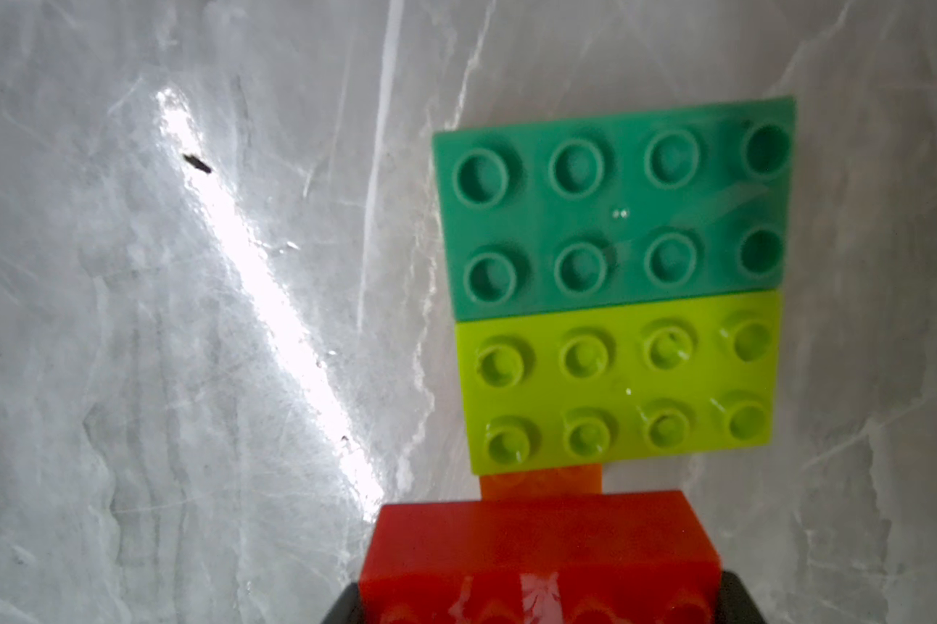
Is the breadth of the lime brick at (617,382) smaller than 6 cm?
yes
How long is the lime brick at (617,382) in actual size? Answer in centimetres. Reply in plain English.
Physically, the lime brick at (617,382) is about 6.2 cm in length.
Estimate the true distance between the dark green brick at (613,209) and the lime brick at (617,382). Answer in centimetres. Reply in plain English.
Measured in 3D, the distance from the dark green brick at (613,209) to the lime brick at (617,382) is 3.1 cm.
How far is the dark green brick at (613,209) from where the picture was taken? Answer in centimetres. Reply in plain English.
The distance from the camera to the dark green brick at (613,209) is 8.7 cm.
